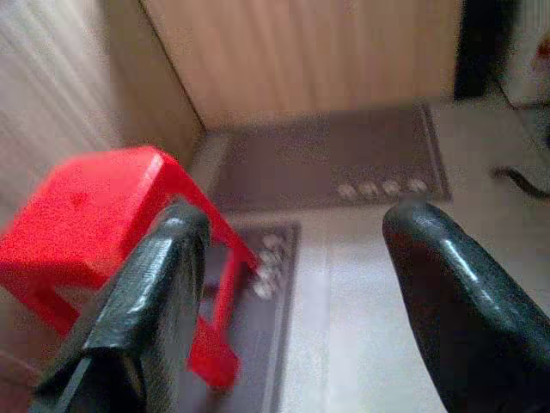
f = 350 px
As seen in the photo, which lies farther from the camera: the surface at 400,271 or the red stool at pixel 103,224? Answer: The red stool at pixel 103,224.
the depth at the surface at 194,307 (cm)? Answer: 8.6 cm.
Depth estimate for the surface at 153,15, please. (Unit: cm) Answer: 115.4 cm.
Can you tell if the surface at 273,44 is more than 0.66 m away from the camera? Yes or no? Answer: Yes.
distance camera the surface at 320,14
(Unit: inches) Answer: 40.7 in.
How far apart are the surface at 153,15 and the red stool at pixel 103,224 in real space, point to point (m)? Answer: 0.922 m.
